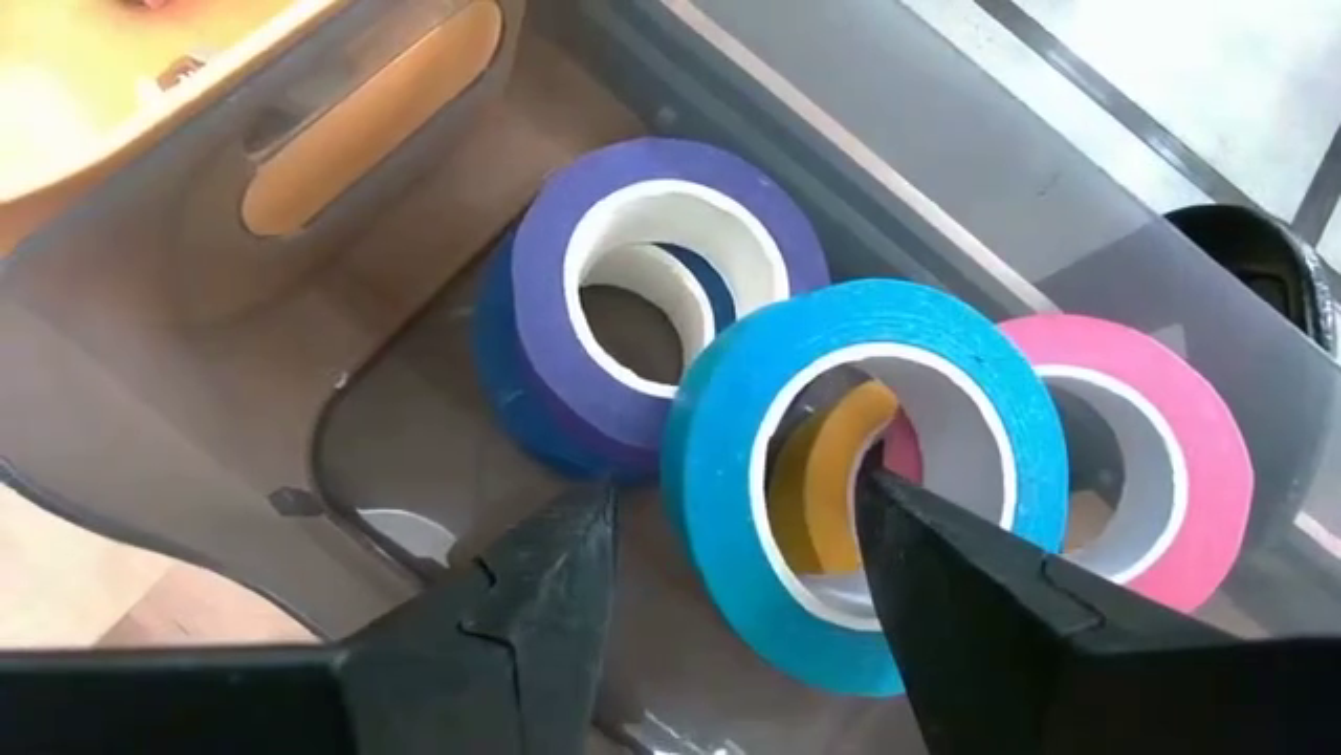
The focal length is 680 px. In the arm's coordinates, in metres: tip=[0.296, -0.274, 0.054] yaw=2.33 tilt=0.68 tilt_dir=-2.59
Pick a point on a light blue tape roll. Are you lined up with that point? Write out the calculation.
Light blue tape roll: pixel (726, 475)
Where the gripper would land, going straight down: (751, 491)
Offset right in the picture ≈ -0.007 m
Offset up in the picture ≈ 0.001 m
Picture right, in the arm's axes = (cos(yaw), sin(yaw)) = (cos(2.33), sin(2.33)) = (-0.688, 0.725)
Picture up, in the arm's axes = (-sin(yaw), cos(yaw)) = (-0.725, -0.688)
Move = offset right × picture right + offset up × picture up = -0.007 × (-0.688, 0.725) + 0.001 × (-0.725, -0.688) = (0.004, -0.006) m
Target = tip + move = (0.296, -0.274) + (0.004, -0.006) = (0.300, -0.280) m
Length of the move = √(0.004² + (-0.006)²) = 0.007 m
Lined up (within 0.02 m)? 0.007 < 0.02, so yes
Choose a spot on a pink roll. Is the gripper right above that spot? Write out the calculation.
Pink roll: pixel (1132, 462)
Where the gripper would land, going straight down: (751, 491)
Offset right in the picture ≈ 0.079 m
Offset up in the picture ≈ 0.009 m
Picture right, in the arm's axes = (cos(yaw), sin(yaw)) = (cos(2.33), sin(2.33)) = (-0.688, 0.725)
Picture up, in the arm's axes = (-sin(yaw), cos(yaw)) = (-0.725, -0.688)
Move = offset right × picture right + offset up × picture up = 0.079 × (-0.688, 0.725) + 0.009 × (-0.725, -0.688) = (-0.061, 0.051) m
Target = tip + move = (0.296, -0.274) + (-0.061, 0.051) = (0.235, -0.223) m
Length of the move = √((-0.061)² + 0.051²) = 0.080 m
Lined up (within 0.02 m)? 0.080 ≥ 0.02, so no
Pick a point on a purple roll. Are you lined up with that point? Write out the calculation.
Purple roll: pixel (642, 286)
Where the gripper would land, going straight down: (751, 491)
Offset right in the picture ≈ -0.014 m
Offset up in the picture ≈ 0.056 m
Picture right, in the arm's axes = (cos(yaw), sin(yaw)) = (cos(2.33), sin(2.33)) = (-0.688, 0.725)
Picture up, in the arm's axes = (-sin(yaw), cos(yaw)) = (-0.725, -0.688)
Move = offset right × picture right + offset up × picture up = -0.014 × (-0.688, 0.725) + 0.056 × (-0.725, -0.688) = (-0.031, -0.049) m
Target = tip + move = (0.296, -0.274) + (-0.031, -0.049) = (0.265, -0.323) m
Length of the move = √((-0.031)² + (-0.049)²) = 0.058 m
Lined up (within 0.02 m)? 0.058 ≥ 0.02, so no
